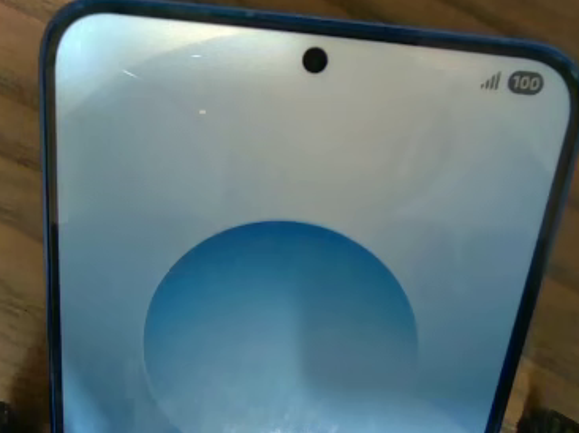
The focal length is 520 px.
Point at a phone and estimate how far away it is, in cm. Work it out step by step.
Position in the image: (307, 165)
Opposite edges: (48, 267), (543, 267)
Size in pixels = 543 - 48 = 495 px
Physical size ≈ 7.7 cm
Depth = focal length · physical size / size in pixels = 520 · 7.7 / 495 = 8.1 cm
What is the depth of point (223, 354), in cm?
8.4
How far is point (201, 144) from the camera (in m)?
0.074
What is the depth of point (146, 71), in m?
0.071
